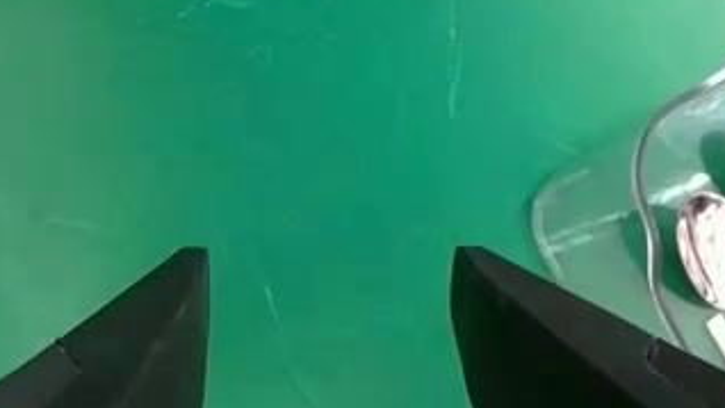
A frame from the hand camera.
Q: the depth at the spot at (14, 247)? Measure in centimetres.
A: about 30.2 cm
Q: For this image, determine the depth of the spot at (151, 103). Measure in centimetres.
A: about 32.3 cm
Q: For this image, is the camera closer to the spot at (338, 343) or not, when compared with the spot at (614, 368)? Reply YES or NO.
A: NO
